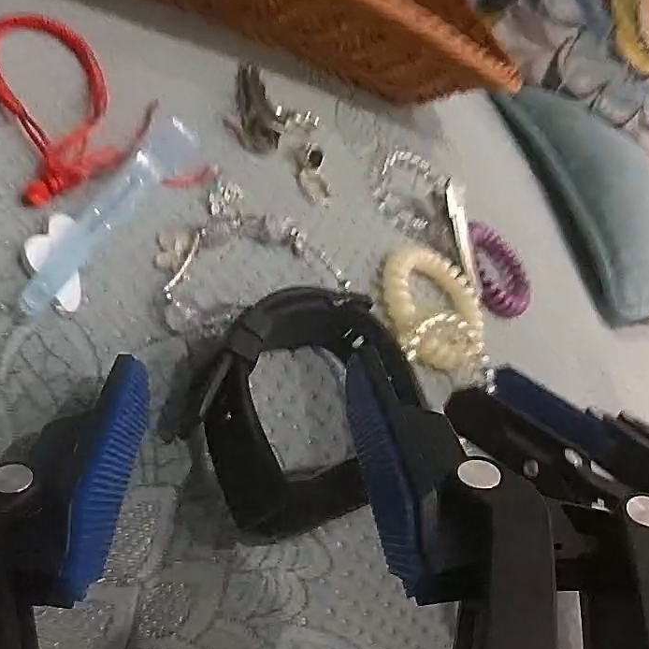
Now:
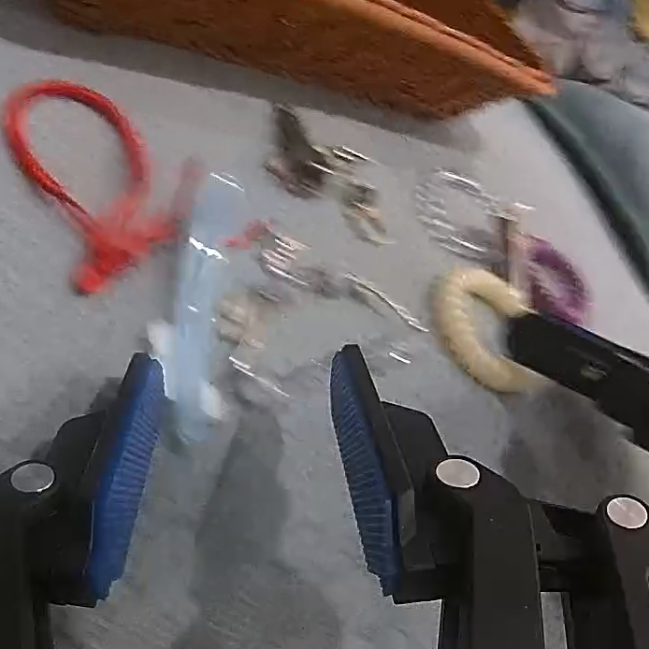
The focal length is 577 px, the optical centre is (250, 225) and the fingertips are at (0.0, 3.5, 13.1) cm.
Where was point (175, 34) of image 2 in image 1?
out of view
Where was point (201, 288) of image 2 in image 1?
[142, 218]
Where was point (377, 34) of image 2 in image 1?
[353, 10]
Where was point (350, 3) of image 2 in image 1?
out of view
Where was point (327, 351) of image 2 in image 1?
[255, 295]
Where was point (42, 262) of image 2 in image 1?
out of view
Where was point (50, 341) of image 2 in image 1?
out of view
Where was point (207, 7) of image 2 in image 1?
out of view
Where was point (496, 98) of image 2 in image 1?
[462, 89]
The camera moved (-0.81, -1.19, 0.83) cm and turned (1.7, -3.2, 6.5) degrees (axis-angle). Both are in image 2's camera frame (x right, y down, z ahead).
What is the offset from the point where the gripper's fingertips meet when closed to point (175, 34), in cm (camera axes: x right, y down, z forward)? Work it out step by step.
Same point in image 1: out of view, so can't triangulate
Depth by eye ≈ 23.2 cm
Right of the camera ≈ -3.1 cm
Down from the camera ≈ -8.1 cm
Offset = (right, down, depth) - fingertips = (-3.1, -8.1, 23.2) - (0.0, 3.5, 13.1) = (-3.1, -11.6, 10.1) cm
Between the fingers? no
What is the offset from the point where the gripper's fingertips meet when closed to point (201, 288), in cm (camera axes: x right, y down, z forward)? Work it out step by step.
Same point in image 1: (142, 218)
Lens distortion: small
With the camera's turn undone = (142, 218) rotated by (-1.7, 3.2, -6.5) degrees = (176, 245)
Shift in y = 245 - 288 = -43 px
Pixels from centre = 245 - 225 = 20 px
Depth = (focal length · move down - pixels from centre · move ahead) / shift = (577 · (-1.19) - 20 · 0.83) / (-43) = (-686.63 - 16.6) / (-43) = -703.23 / (-43) = 16.4 cm
Right of the camera = (x - centre x) · depth / focal length = (201 - 250) · 16.4 / 577 = -1.4 cm
Down from the camera = (y - centre y) · depth / focal length = (288 - 225) · 16.4 / 577 = 1.8 cm
Offset = (right, down, depth) - fingertips = (-1.4, 1.8, 16.4) - (0.0, 3.5, 13.1) = (-1.4, -1.7, 3.3) cm
Between the fingers? no
